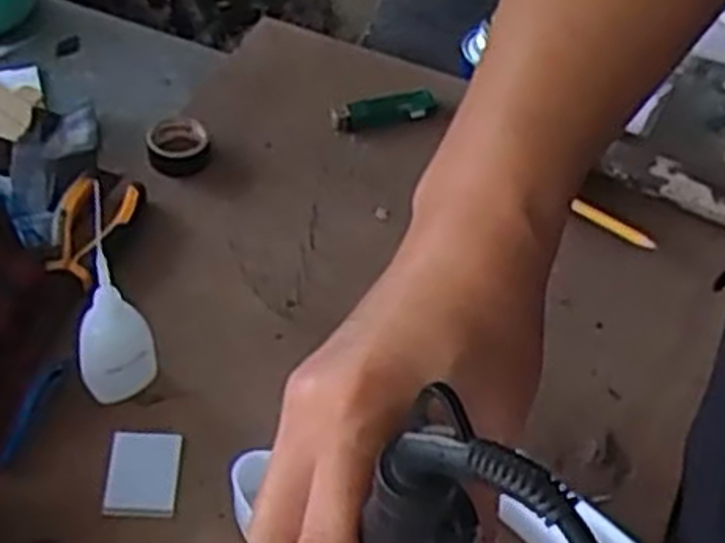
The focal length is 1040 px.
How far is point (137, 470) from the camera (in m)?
0.584
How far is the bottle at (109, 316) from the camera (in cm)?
57.4
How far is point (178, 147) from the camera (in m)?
0.729
